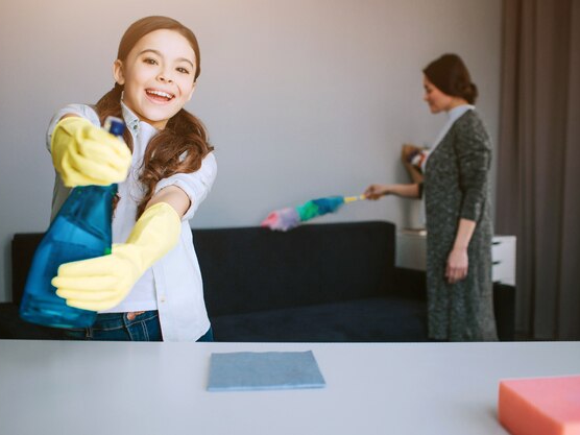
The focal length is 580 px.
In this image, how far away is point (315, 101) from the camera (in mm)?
2943

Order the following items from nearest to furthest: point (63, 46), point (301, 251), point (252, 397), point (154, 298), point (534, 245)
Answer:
point (252, 397) → point (154, 298) → point (63, 46) → point (301, 251) → point (534, 245)

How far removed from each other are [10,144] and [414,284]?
197 cm

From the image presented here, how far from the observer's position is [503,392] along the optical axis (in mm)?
721

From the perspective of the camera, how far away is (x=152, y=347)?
1007mm

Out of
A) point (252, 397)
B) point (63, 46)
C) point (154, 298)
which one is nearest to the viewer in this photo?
point (252, 397)

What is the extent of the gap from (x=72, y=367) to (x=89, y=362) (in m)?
0.03

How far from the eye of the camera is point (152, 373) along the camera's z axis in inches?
34.8

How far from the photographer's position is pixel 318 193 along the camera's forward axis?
2993mm

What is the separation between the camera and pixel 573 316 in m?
3.32

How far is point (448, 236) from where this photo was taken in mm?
2275

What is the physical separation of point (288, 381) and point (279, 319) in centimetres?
158

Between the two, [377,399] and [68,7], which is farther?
[68,7]

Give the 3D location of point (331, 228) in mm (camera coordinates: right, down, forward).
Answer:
(203, 56, 2854)

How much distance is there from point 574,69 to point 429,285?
1.76 m

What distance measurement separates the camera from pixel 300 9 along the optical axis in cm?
285

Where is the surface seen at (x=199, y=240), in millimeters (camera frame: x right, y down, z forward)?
(-369, 94, 2378)

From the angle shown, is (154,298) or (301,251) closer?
(154,298)

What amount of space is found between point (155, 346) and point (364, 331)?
1.53m

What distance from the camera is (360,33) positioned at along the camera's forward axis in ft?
10.2

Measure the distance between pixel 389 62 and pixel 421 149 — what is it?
54 centimetres

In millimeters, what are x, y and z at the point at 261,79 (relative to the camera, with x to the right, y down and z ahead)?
(-134, -645, 2722)

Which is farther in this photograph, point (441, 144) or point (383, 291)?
point (383, 291)
